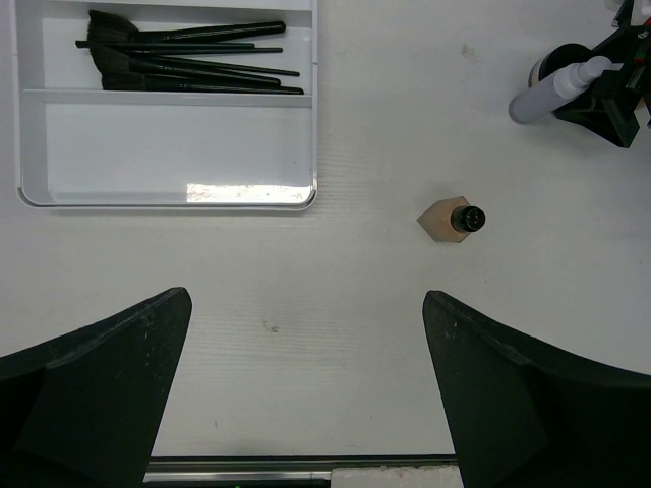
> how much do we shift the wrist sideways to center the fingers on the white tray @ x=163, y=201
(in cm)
15.4 cm to the left
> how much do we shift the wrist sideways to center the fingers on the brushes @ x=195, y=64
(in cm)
11.9 cm to the left
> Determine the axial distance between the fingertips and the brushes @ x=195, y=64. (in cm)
approx. 30.2 cm
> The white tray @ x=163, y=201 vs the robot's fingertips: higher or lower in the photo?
higher
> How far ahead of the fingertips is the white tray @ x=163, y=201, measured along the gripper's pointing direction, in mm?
approx. 206 mm
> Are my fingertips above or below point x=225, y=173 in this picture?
below
